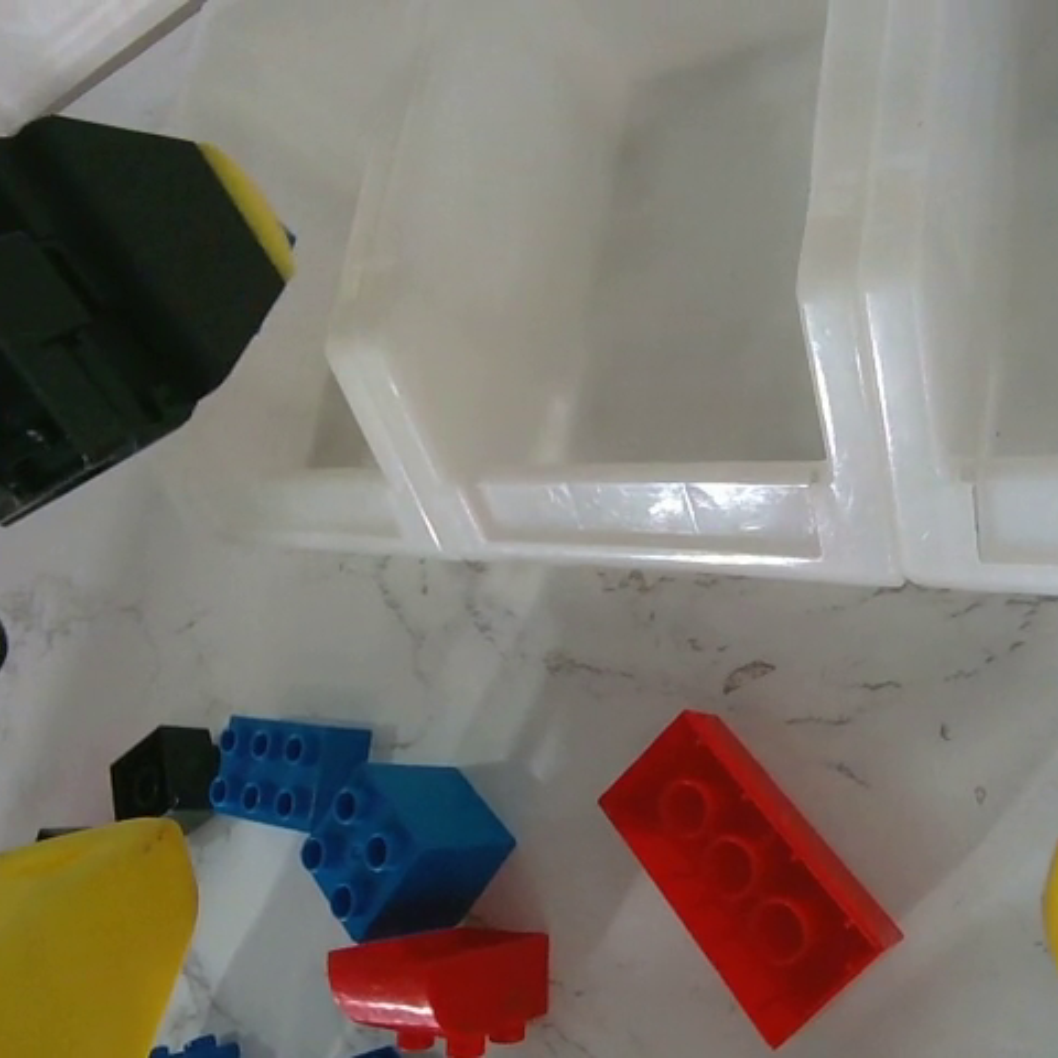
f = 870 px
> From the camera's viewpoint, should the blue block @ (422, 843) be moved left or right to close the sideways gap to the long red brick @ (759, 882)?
right
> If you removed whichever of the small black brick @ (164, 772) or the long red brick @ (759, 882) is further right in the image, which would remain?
the small black brick
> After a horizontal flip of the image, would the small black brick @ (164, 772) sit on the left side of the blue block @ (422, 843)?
no
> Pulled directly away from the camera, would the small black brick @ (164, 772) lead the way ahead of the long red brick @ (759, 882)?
yes
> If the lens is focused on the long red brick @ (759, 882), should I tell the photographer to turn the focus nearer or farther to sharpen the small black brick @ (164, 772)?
farther
